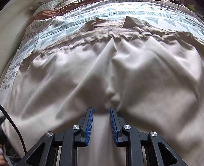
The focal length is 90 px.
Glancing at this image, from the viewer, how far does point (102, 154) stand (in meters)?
0.086

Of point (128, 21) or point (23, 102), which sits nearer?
point (23, 102)

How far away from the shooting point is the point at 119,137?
0.069 meters

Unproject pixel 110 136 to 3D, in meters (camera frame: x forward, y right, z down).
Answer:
(0.096, 0.011, 0.063)

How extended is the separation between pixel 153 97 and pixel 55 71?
16.6cm

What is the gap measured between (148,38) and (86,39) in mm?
136

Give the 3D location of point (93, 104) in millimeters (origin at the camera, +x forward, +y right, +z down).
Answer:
(120, -11, 28)

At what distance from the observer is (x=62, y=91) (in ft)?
0.458

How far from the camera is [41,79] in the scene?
169 millimetres

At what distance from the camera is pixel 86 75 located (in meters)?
0.131

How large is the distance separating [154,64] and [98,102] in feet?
0.308

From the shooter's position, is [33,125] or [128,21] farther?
[128,21]

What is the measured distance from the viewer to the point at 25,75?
7.48 inches

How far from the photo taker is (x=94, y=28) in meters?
0.243

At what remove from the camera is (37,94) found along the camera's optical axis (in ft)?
0.472

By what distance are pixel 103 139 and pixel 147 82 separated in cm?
8.9

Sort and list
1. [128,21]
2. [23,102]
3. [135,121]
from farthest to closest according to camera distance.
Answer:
[128,21] → [23,102] → [135,121]
